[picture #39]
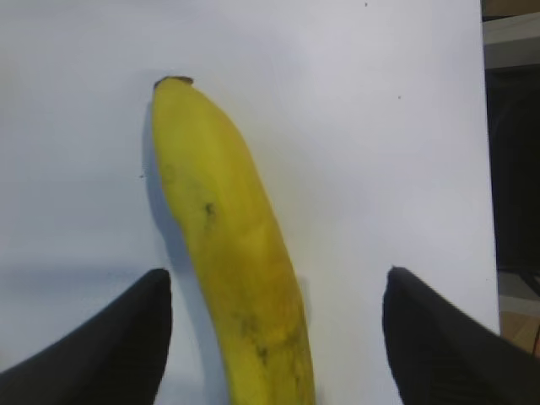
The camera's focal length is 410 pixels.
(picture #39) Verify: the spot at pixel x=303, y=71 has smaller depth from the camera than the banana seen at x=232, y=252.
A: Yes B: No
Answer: B
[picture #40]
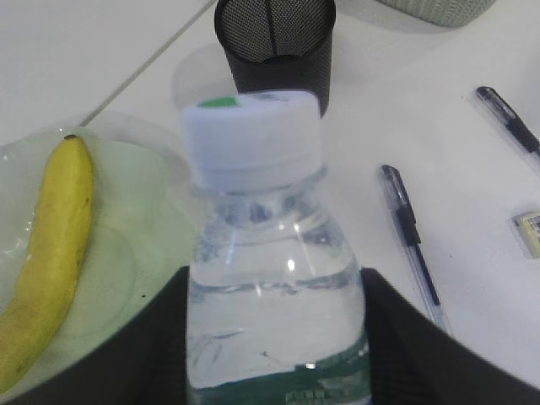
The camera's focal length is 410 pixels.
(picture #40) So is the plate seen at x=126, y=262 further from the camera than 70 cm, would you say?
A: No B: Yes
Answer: A
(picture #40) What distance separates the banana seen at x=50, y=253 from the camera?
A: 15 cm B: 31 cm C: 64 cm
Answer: B
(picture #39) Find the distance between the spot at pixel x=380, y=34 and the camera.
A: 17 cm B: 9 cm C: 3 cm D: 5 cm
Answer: A
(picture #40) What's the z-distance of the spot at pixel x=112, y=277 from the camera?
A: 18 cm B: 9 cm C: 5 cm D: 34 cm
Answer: D
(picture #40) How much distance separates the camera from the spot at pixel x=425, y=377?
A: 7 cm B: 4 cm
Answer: A
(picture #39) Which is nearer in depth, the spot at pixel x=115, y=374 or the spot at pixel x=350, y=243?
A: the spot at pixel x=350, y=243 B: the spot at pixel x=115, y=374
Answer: B
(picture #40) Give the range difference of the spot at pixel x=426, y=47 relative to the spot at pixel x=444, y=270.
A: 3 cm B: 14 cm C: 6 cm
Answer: C
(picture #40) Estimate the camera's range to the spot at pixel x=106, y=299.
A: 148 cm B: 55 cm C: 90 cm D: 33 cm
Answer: D
